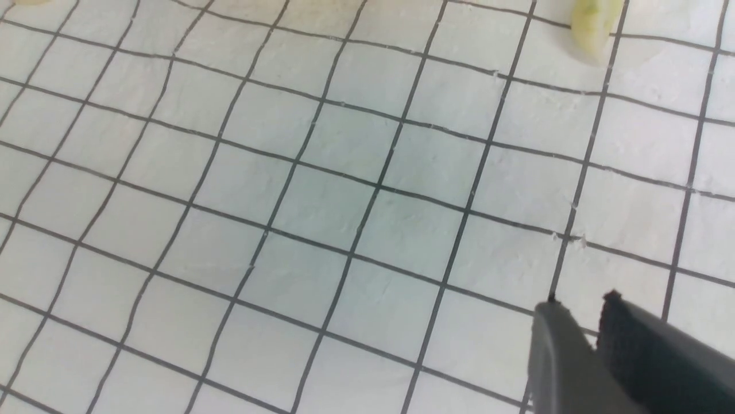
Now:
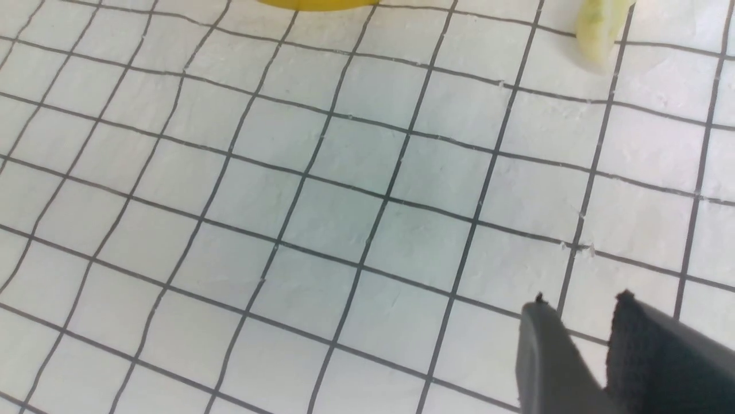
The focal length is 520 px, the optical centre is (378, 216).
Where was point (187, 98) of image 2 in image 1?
[176, 81]
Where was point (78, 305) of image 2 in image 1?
[62, 289]
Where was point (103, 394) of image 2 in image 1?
[87, 380]
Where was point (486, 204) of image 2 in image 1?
[478, 194]
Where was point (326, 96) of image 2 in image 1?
[318, 82]
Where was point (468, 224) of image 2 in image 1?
[460, 214]
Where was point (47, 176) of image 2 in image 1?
[32, 159]
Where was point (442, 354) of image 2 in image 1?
[432, 343]
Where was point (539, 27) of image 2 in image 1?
[534, 17]
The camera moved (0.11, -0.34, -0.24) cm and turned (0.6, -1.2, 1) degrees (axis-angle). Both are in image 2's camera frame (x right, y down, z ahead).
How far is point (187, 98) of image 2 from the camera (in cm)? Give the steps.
In image 1: (176, 81)
Lens distortion: small
Without the rotation = (176, 81) rotated by (-0.6, 1.2, -1) degrees = (187, 91)
Shift in y = 91 - 98 = -7 px, too small to triangulate
Estimated depth ~ 32.8 cm
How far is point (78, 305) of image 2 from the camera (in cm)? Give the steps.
In image 1: (62, 289)
Lens distortion: small
Without the rotation = (62, 289) rotated by (-0.6, 1.2, -1) degrees = (78, 299)
Shift in y = 299 - 305 = -6 px, too small to triangulate
Estimated depth ~ 29.2 cm
